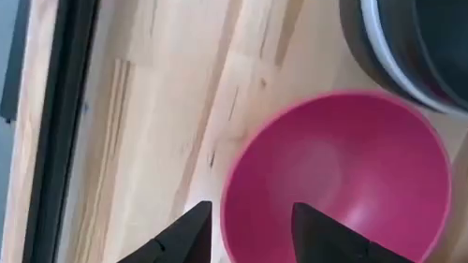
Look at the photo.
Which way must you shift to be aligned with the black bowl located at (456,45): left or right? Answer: right
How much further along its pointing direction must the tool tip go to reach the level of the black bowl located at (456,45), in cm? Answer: 15.9 cm
